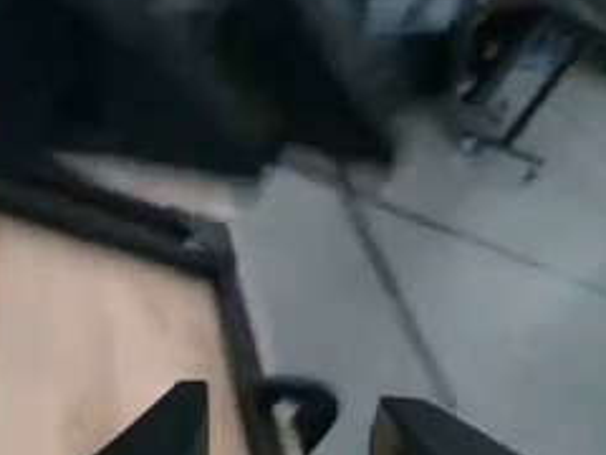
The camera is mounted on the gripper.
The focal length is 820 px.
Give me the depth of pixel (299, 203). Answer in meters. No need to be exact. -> Somewhere near 3.14 meters.
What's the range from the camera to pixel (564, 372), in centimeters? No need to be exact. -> Maybe 314 centimeters.
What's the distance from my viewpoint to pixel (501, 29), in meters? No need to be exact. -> It's 4.69 meters away.
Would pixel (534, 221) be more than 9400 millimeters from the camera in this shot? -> No.
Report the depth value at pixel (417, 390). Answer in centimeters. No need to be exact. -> Approximately 251 centimeters.
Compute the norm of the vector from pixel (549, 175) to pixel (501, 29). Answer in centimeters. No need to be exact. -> About 98 centimeters, straight-line.
